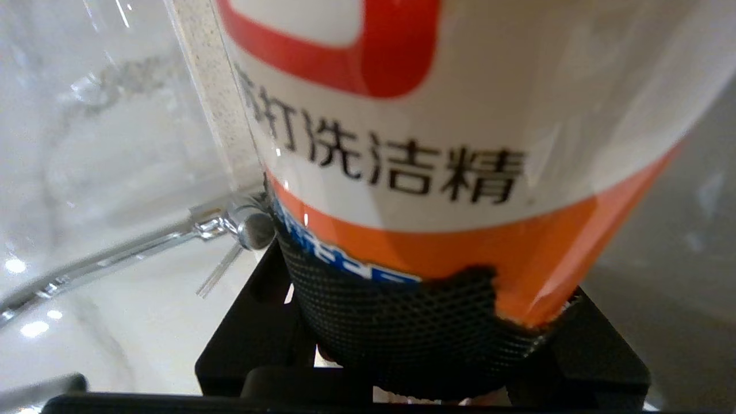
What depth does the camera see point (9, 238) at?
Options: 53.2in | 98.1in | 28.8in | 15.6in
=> 15.6in
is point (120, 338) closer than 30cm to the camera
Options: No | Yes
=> No
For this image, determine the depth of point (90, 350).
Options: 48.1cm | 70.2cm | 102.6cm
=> 48.1cm
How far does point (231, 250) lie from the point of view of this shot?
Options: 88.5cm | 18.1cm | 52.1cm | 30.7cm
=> 52.1cm
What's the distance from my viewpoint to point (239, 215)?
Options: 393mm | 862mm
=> 393mm
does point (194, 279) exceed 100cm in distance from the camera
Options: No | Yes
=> No
